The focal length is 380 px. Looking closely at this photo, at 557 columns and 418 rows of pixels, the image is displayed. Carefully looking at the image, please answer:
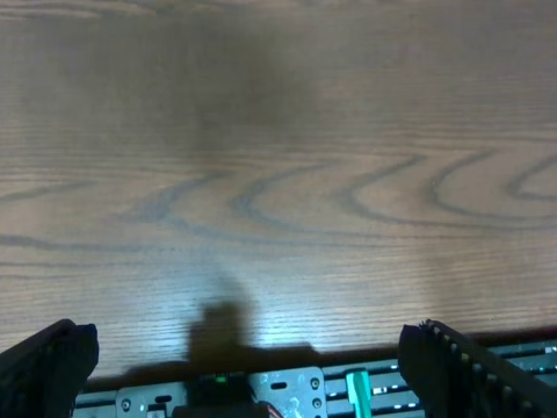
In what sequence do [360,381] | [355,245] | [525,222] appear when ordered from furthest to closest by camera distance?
[525,222] > [355,245] > [360,381]

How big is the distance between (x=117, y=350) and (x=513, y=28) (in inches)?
22.30

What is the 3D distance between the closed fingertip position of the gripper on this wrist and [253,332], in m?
0.311

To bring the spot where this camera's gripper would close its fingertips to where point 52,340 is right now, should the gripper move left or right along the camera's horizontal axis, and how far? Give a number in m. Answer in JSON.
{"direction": "left", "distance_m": 0.041}

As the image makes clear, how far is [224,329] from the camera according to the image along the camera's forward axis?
387 millimetres

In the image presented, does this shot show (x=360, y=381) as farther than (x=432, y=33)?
No

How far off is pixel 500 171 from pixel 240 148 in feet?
0.958

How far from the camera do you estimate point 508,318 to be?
16.85 inches

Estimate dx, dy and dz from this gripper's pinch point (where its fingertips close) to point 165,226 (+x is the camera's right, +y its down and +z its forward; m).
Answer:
(-0.110, -0.015, 0.291)

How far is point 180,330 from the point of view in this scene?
0.381m

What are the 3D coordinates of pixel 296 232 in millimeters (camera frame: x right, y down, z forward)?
(18, 25, 403)

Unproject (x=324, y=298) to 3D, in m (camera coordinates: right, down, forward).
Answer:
(0.047, 0.095, 0.403)

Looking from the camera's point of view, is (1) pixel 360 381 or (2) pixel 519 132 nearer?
(1) pixel 360 381

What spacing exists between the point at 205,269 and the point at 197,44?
0.243 meters

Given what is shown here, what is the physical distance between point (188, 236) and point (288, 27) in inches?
10.00

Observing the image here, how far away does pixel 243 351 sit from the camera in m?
0.388

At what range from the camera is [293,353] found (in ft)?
1.295

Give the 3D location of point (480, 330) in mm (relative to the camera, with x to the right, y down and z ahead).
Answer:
(219, 132, 423)

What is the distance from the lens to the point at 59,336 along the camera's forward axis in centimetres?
8.1

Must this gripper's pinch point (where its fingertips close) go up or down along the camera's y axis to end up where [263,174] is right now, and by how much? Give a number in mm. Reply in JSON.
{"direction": "up", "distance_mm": 70}

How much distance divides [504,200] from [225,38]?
357 millimetres

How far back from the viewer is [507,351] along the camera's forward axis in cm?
40.8

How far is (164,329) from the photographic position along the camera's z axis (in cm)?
37.9

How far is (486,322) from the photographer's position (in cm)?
42.4

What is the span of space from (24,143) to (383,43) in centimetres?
40.4

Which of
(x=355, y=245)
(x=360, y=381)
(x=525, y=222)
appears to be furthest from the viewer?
(x=525, y=222)

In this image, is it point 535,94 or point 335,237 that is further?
point 535,94
